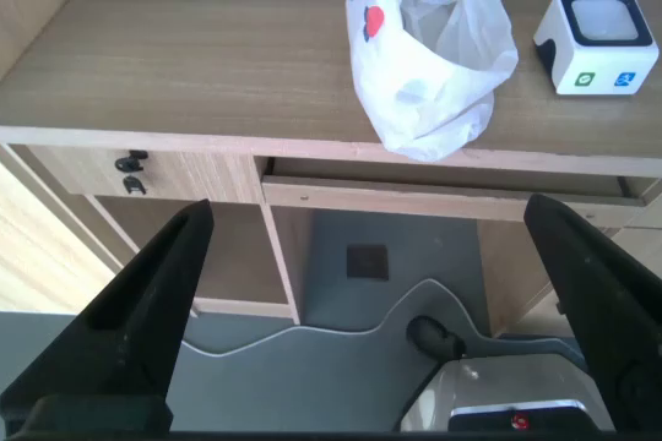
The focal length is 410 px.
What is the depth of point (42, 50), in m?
0.55
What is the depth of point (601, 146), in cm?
44.4
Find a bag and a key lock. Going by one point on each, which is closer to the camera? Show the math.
Bag: pixel (418, 98), depth ≈ 36.7 cm
Key lock: pixel (126, 164), depth ≈ 49.5 cm
Comparison: 36.7 < 49.5
Closer: bag
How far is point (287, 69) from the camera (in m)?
0.52
